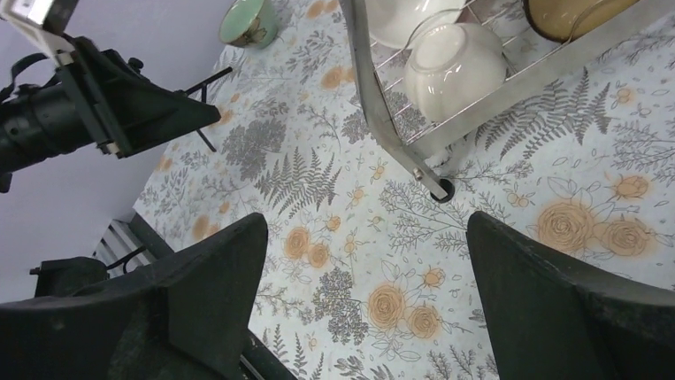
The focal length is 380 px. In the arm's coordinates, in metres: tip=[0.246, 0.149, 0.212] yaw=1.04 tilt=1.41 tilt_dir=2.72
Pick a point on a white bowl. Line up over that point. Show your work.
White bowl: at (455, 69)
Where the gripper would land: (515, 301)
Error right in the picture ≈ 0.006 m (measured parallel to the ground, though from here the point appears left of the landing spot)
Error up in the picture ≈ 0.170 m
Picture right, in the arm's axes = (cos(yaw), sin(yaw)) = (cos(1.04), sin(1.04)) = (0.506, 0.862)
Picture up, in the arm's axes = (-sin(yaw), cos(yaw)) = (-0.862, 0.506)
Move = error right · picture right + error up · picture up = 0.006 · (0.506, 0.862) + 0.170 · (-0.862, 0.506) = (-0.144, 0.091) m
New position = tip + move = (0.246, 0.149) + (-0.144, 0.091) = (0.102, 0.240) m
Distance to move = √((-0.144)² + 0.091²) = 0.170 m
Lined up already (within 0.02 m)? 0.170 ≥ 0.02, so no
